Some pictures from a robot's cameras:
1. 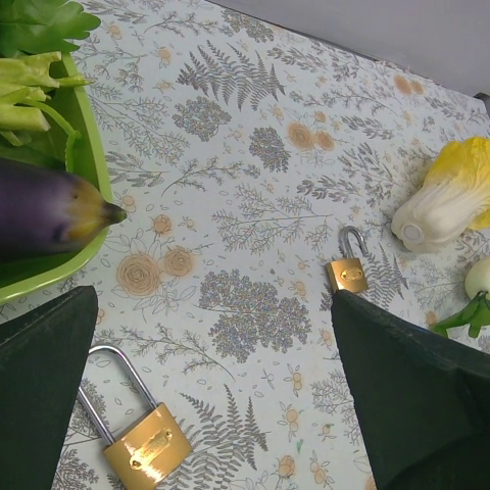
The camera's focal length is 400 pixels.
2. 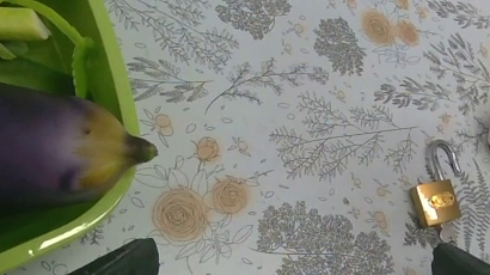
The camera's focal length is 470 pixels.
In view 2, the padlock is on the right.
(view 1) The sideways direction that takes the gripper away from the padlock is right.
